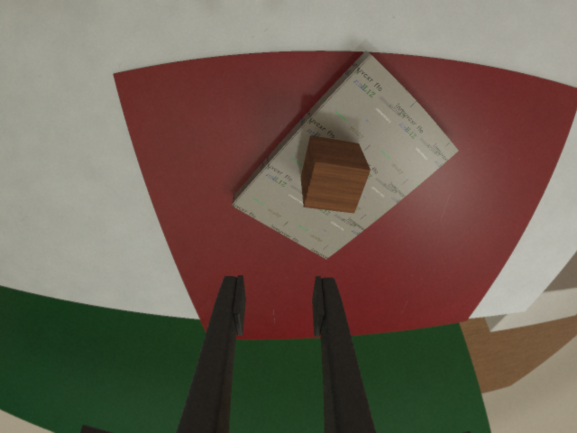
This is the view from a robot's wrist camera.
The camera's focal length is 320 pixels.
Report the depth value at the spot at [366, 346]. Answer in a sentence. Relative to the camera, the spot at [366, 346] sits at a depth of 682 millimeters.
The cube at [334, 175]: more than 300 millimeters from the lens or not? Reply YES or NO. NO.
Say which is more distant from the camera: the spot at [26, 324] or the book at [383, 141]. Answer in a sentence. Between the book at [383, 141] and the spot at [26, 324], the one that lies farther from the camera is the spot at [26, 324].
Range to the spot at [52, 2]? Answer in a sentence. The spot at [52, 2] has a depth from the camera of 162 millimeters.
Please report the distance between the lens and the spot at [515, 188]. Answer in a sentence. Relative to the camera, the spot at [515, 188] sits at a depth of 296 millimeters.
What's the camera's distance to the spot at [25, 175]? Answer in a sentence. The spot at [25, 175] sits 267 millimeters from the camera.
